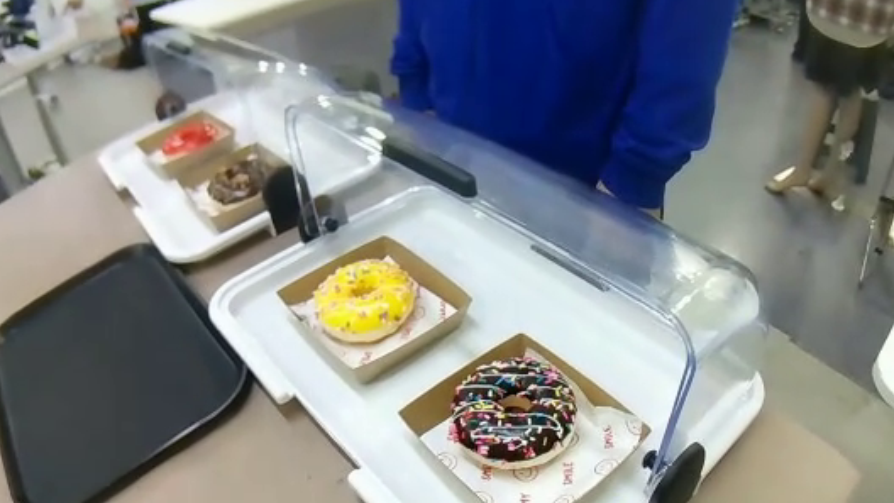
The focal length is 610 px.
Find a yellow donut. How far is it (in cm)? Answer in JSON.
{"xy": [364, 302], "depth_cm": 54.0}
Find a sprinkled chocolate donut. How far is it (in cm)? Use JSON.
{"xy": [515, 407], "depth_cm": 44.3}
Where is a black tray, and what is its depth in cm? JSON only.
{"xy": [112, 370], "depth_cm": 55.2}
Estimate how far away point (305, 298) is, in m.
0.587
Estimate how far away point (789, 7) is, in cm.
362.9
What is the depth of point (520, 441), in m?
0.428
